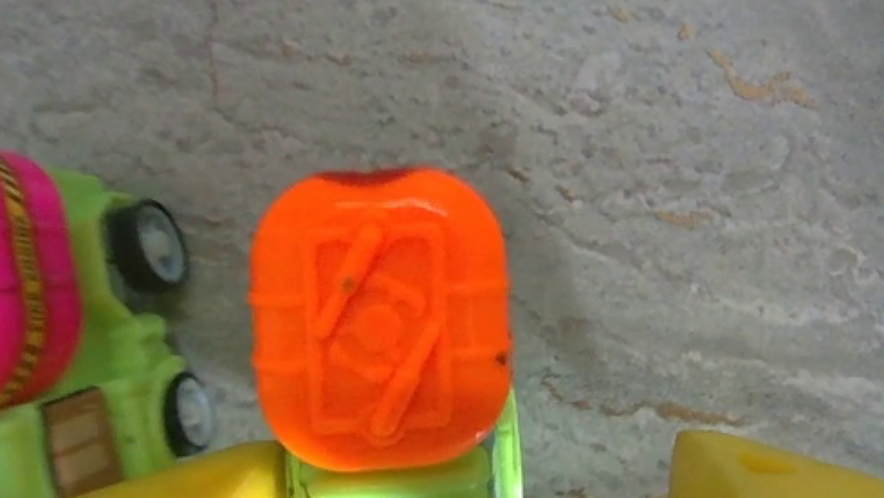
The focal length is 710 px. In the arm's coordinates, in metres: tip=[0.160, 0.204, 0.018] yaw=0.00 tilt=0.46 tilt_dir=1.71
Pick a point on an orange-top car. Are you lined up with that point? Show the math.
Orange-top car: at (376, 349)
Going straight down, the gripper lands at: (484, 471)
Offset right in the image: about -0.008 m
Offset up in the image: about 0.021 m
Image right, in the arm's axes = (cos(yaw), sin(yaw)) = (cos(0.00), sin(0.00)) = (1.000, 0.000)
Image up, in the arm's axes = (-sin(yaw), cos(yaw)) = (0.000, 1.000)
Move = offset right * image right + offset up * image up = -0.008 * (1.000, 0.000) + 0.021 * (0.000, 1.000) = (-0.008, 0.021) m
Goal = tip + move = (0.160, 0.204) + (-0.008, 0.021) = (0.152, 0.225) m
Length of the move = sqrt((-0.008)^2 + 0.021^2) = 0.022 m
Lined up (within 0.02 m)? 0.022 >= 0.02, so no
